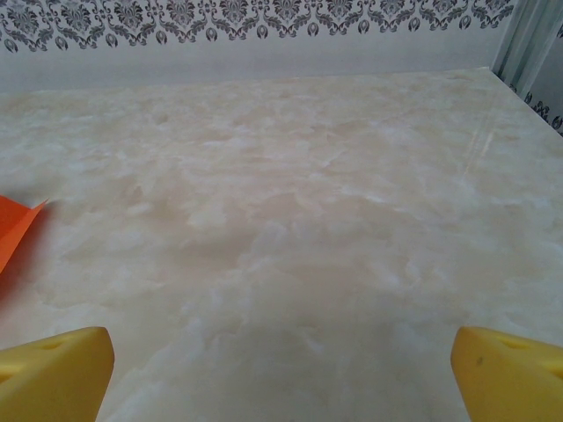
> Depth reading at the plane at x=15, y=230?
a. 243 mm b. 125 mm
a
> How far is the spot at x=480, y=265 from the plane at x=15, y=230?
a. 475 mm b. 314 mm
b
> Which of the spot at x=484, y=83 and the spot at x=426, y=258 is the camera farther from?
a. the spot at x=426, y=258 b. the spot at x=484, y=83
b
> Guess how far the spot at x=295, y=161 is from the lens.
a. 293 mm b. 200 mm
a
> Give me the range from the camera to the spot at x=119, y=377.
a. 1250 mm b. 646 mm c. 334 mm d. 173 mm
d
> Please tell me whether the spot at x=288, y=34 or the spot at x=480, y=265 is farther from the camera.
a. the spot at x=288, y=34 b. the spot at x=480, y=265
a
